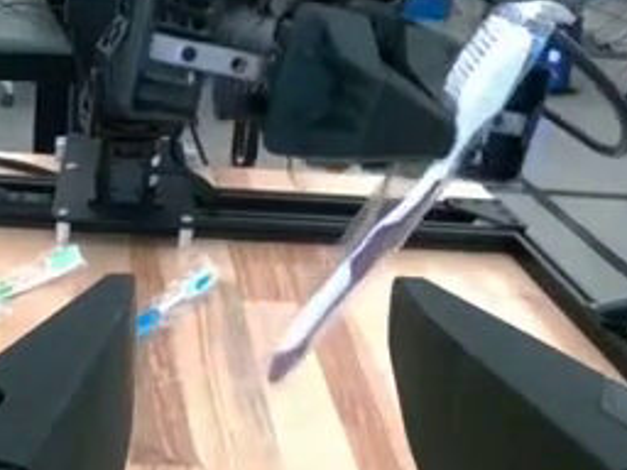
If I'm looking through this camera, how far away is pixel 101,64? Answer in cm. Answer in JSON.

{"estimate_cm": 65.6}

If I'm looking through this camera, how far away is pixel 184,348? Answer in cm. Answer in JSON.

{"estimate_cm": 55.8}

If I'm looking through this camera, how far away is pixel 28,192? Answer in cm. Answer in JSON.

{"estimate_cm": 70.4}

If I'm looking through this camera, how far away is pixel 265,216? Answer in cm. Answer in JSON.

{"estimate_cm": 74.8}

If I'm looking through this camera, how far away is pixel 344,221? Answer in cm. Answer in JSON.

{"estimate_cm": 76.6}

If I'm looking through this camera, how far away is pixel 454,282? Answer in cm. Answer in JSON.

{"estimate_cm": 72.3}

